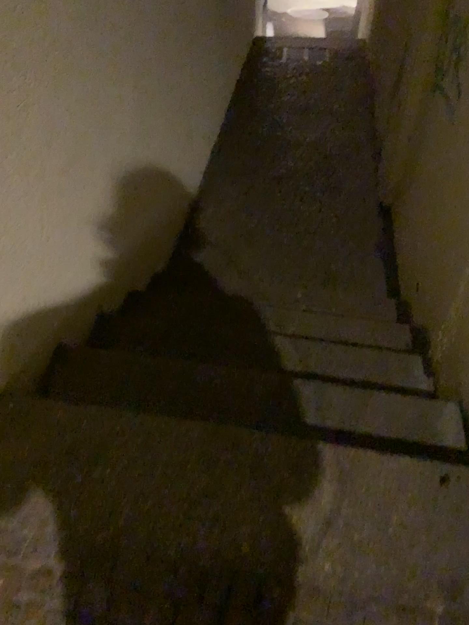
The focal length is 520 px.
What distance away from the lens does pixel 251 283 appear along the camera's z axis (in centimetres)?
290

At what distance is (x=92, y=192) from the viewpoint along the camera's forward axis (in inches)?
77.4

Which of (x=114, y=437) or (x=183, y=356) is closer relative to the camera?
(x=114, y=437)

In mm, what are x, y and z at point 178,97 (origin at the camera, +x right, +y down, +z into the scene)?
(-325, -1227, 3053)

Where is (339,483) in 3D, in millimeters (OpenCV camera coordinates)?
(257, 430, 1256)

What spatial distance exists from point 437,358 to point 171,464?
1.22m

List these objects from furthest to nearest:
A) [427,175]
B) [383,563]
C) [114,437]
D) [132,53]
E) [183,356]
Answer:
1. [427,175]
2. [132,53]
3. [183,356]
4. [114,437]
5. [383,563]

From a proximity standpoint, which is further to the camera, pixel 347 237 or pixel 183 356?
pixel 347 237

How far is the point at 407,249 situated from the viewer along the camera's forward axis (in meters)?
2.70

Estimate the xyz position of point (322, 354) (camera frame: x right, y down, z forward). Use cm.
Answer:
(35, 19, 206)

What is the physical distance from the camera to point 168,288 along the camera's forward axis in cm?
268

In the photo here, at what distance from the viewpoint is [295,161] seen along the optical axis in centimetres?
407

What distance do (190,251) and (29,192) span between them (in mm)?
1714

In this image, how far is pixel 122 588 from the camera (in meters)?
1.09

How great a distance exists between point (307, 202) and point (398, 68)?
3.28 ft

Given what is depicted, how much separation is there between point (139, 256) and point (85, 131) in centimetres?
86

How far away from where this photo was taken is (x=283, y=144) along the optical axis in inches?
169

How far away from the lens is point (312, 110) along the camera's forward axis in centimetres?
481

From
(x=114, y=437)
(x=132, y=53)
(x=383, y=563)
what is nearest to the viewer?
(x=383, y=563)

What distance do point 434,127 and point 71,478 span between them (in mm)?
2212

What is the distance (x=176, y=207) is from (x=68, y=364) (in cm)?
170

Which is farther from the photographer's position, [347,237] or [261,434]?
[347,237]

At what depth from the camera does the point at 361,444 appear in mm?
1345
